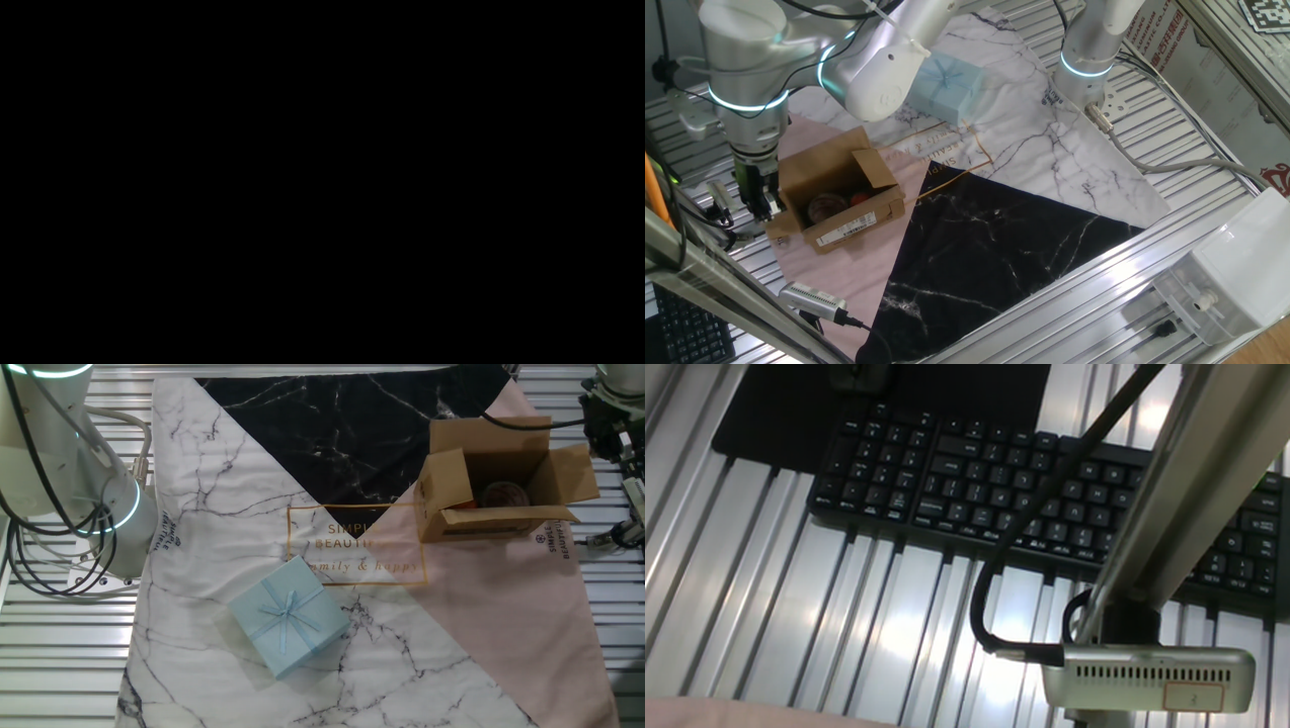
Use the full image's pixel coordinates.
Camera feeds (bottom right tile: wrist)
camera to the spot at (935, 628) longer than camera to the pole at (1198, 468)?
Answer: Yes.
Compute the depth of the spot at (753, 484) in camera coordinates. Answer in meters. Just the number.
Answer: 0.533
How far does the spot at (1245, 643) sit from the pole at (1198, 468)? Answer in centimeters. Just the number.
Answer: 29.6
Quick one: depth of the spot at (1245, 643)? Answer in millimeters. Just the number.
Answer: 462
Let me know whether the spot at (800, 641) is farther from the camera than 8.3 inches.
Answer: Yes.
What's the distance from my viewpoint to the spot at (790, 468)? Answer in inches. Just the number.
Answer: 21.1
